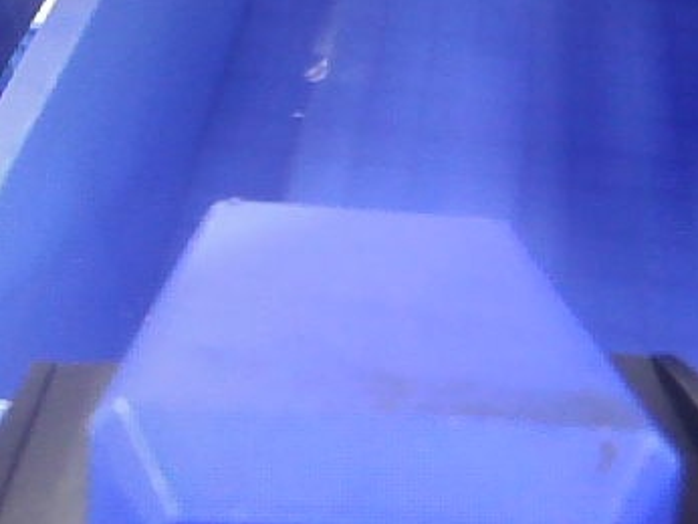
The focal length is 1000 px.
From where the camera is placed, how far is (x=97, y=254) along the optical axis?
0.439 metres

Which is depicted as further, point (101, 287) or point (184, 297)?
point (101, 287)

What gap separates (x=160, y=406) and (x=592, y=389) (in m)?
0.031

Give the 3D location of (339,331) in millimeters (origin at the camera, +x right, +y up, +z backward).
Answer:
(-1, -6, -83)

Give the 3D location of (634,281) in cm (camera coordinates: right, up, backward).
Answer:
(14.8, -1.0, -52.1)

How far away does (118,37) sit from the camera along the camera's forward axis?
428 mm

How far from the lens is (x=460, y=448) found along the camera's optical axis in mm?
68

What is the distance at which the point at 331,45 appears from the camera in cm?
63.2

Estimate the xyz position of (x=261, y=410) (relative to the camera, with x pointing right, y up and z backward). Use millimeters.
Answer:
(-6, -10, -69)

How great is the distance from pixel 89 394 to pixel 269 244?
2.2 cm

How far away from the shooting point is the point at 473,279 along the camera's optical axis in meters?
0.095

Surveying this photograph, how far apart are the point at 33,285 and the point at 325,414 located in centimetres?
33.2

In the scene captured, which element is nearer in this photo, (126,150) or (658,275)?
(126,150)

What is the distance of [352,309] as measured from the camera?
0.087 metres

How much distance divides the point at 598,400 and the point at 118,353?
1.403 ft

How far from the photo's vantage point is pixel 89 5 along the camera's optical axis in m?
0.399

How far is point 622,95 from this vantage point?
0.604 m

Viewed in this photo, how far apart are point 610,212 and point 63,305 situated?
0.297 m

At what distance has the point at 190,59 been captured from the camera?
53.4 cm

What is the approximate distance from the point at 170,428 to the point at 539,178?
0.514 metres

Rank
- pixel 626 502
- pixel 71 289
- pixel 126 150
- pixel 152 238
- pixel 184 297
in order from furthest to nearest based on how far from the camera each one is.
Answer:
pixel 152 238
pixel 126 150
pixel 71 289
pixel 184 297
pixel 626 502

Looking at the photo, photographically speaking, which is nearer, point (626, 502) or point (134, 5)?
point (626, 502)

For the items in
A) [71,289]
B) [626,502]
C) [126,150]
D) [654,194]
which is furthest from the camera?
[654,194]
